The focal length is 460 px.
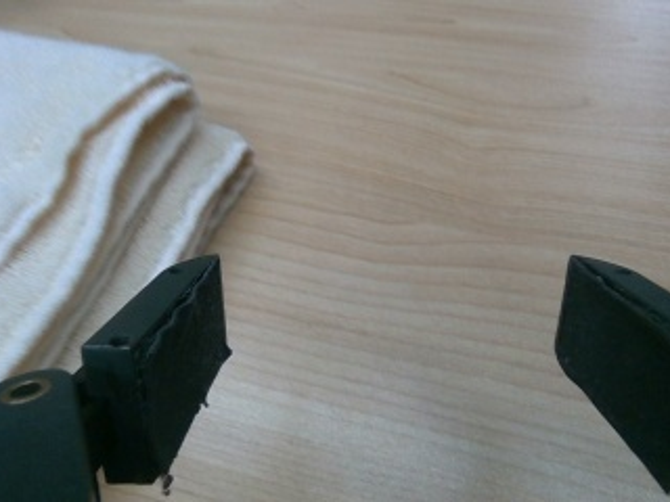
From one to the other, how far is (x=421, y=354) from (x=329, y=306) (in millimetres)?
35

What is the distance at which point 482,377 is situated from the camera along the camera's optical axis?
5.37 inches

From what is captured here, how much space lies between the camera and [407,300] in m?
0.15

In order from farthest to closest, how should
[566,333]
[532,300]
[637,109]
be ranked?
[637,109] → [532,300] → [566,333]

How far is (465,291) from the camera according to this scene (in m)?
0.15

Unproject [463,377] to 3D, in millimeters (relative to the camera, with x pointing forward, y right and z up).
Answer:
(137, 39, -39)

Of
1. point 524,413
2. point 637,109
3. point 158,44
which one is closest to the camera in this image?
point 524,413

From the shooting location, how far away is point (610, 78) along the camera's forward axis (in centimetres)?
21.6

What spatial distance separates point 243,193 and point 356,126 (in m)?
0.06

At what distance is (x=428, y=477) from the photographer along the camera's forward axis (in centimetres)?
12.2

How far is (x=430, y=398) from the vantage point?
134 millimetres

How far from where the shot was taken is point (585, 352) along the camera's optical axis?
8.5cm

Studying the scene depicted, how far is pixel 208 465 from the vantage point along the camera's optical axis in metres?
0.13

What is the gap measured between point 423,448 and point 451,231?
79 millimetres

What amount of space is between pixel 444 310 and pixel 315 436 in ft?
0.19

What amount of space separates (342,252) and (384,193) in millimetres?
33

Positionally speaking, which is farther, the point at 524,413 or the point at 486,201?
the point at 486,201

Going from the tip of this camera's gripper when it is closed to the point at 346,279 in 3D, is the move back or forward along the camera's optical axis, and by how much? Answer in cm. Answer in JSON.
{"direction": "forward", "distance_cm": 4.9}

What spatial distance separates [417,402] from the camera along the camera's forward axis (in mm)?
134

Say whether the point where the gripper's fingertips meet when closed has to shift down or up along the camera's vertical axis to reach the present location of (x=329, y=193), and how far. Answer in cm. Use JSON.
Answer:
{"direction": "up", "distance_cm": 3.0}

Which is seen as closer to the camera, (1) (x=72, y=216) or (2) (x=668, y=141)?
(1) (x=72, y=216)

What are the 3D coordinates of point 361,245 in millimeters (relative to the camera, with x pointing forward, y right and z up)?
(169, 10, 2)

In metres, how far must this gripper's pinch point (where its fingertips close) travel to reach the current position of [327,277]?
0.05

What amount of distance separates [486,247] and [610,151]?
7.7 centimetres

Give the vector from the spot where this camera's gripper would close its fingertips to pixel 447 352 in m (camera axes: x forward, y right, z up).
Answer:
(0.030, 0.022, -0.026)

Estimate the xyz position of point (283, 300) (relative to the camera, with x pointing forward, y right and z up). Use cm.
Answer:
(15.8, -1.7, -1.7)

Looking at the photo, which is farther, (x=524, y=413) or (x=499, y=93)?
(x=499, y=93)
